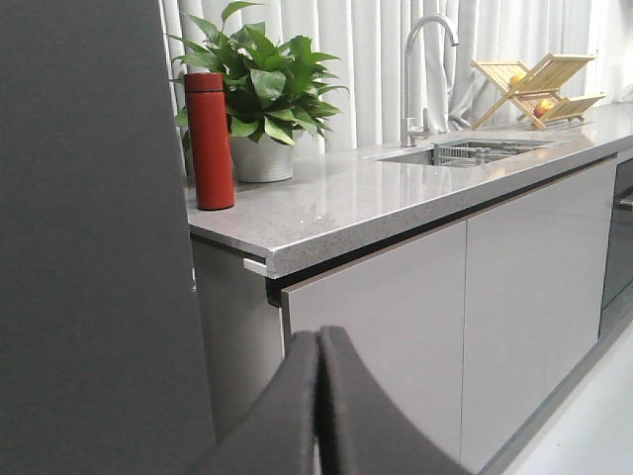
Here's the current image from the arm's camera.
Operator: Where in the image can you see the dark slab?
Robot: (x=89, y=247)
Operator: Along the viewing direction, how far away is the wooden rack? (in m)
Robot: 2.178 m
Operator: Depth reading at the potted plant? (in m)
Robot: 1.014 m
